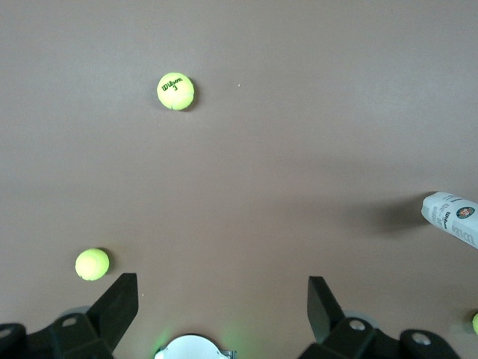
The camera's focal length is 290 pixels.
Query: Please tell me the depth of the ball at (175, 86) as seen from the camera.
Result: 524 mm from the camera.
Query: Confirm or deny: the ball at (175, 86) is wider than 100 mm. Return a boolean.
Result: false
